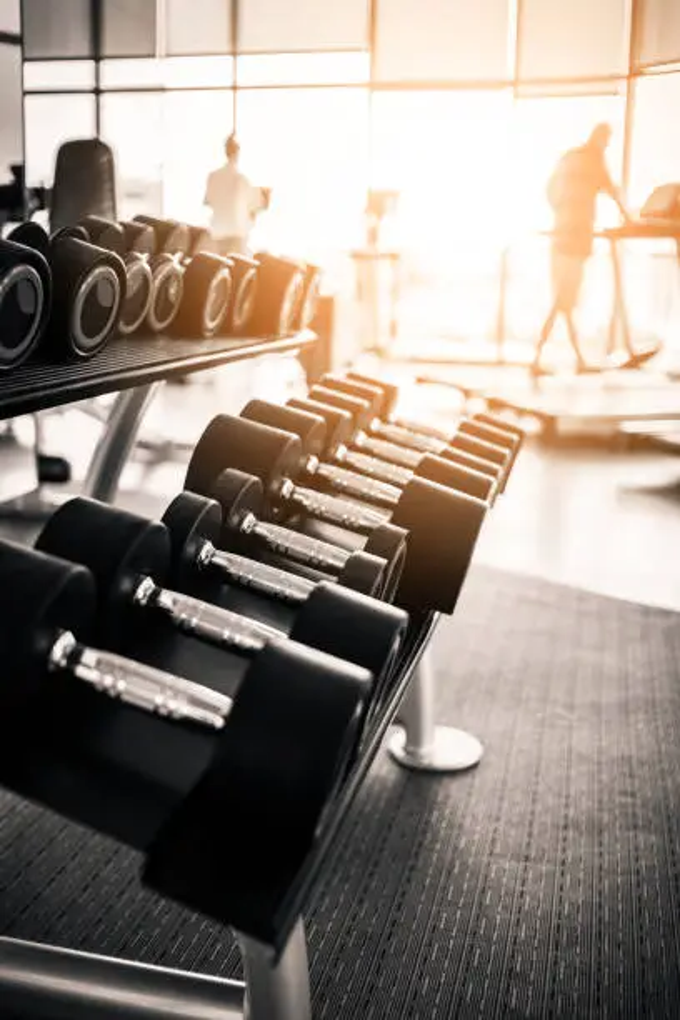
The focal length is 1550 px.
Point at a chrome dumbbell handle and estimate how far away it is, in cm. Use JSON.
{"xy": [140, 684], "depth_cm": 109.6}
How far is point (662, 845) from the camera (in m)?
1.74
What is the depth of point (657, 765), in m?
1.94
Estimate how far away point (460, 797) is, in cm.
184.5
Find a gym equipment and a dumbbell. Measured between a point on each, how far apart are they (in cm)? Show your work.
Gym equipment: at (412, 512), depth ≈ 140.9 cm
Dumbbell: at (149, 570), depth ≈ 121.5 cm
Difference across the image ≈ 22.0 cm
Depth difference = 140.9 − 121.5 = 19.4 cm
Distance = √(difference across the image² + depth difference²) = √(22.0² + 19.4²) = 29.3 cm
